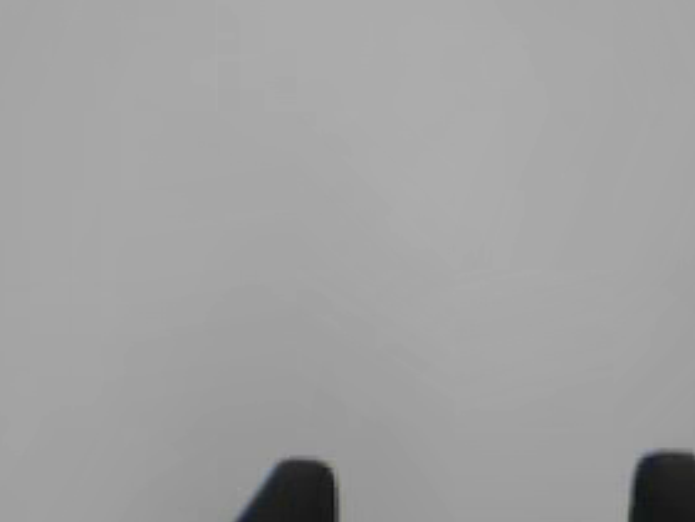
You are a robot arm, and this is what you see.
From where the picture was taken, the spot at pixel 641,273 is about 450 millimeters away.
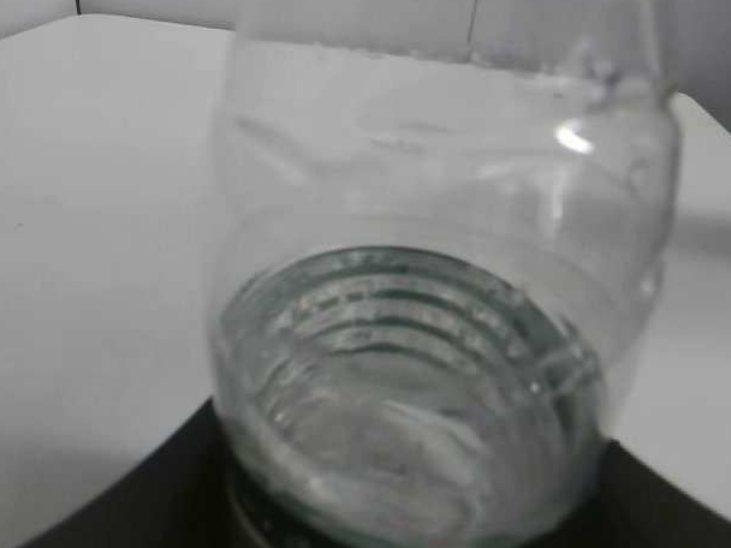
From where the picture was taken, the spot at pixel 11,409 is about 179 millimeters away.
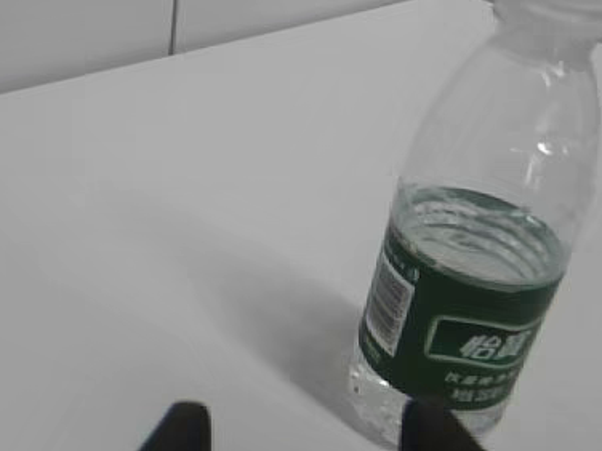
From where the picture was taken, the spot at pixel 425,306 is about 246 millimeters away.
